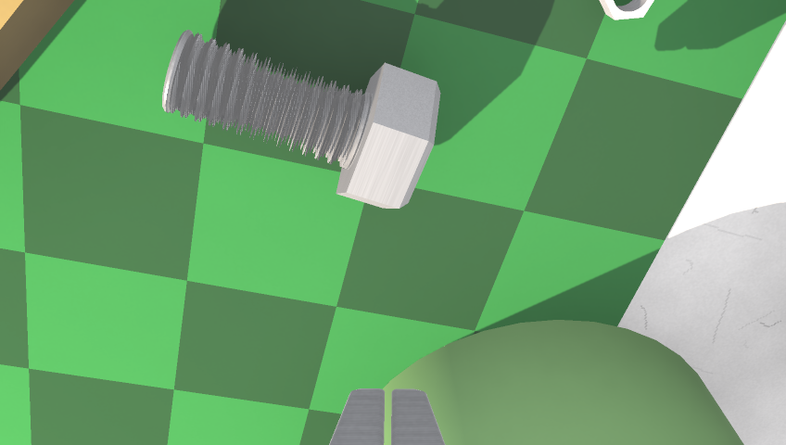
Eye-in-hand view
would 4.8 cm of forward travel leave the gripper short of the bolt located at <342, 123>
no
Is the gripper pointing at the spot at <14, 320> tightly enough, meaning within 4 cm?
no
How far forward must the end effector still travel before its fingertips draw even with the spot at <210, 268>?
5.4 cm
The bolt located at <342, 123>: lateral and vertical shift needed to align the TCP?
left by 0.9 cm, then up by 3.2 cm
vertical distance from gripper axis to the spot at <276, 6> (tool frame)?
up by 5.0 cm
do i go right to grab the spot at <276, 6>?
no
